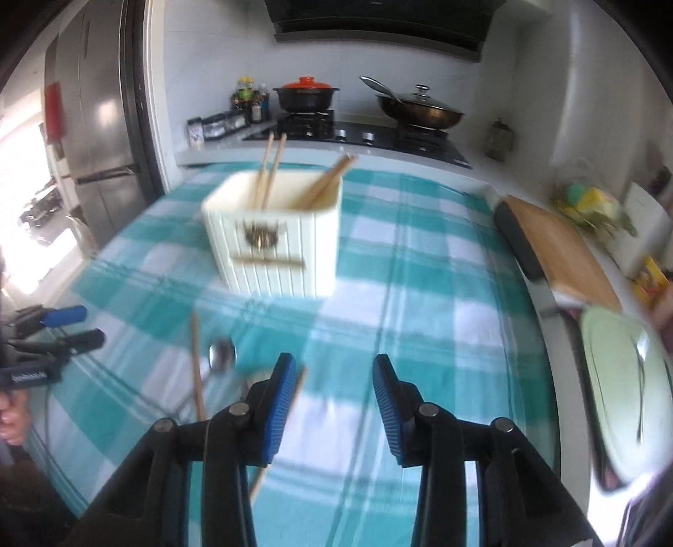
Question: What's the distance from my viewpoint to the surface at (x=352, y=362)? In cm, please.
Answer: The surface at (x=352, y=362) sits about 27.4cm away.

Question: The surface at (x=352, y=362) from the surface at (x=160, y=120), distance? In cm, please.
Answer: 91.9cm

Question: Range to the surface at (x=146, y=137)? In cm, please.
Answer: The camera is 59.2cm from the surface at (x=146, y=137).

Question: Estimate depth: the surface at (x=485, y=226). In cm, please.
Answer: Depth: 50.0cm.

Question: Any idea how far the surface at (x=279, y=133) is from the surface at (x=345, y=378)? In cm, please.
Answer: That's roughly 84.4cm.

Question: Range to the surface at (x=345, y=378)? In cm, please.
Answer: Close to 26.1cm.

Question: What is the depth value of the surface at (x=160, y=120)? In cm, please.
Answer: I'd estimate 56.8cm.

